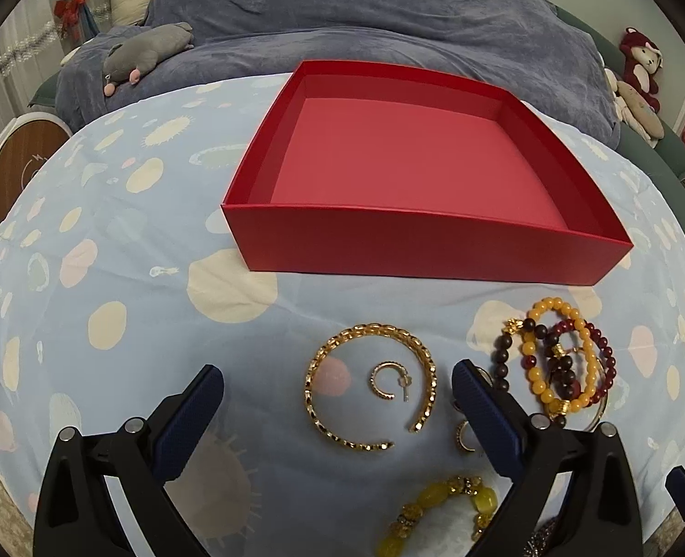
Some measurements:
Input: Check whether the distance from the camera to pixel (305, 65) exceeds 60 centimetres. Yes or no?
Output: no
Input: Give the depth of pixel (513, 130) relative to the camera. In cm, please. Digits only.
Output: 24.2
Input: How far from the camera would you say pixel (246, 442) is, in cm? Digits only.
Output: 10.2
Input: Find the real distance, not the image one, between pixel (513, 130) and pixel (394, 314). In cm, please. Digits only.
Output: 27.0
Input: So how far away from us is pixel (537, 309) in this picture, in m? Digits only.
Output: 0.133
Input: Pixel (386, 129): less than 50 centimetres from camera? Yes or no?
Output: yes
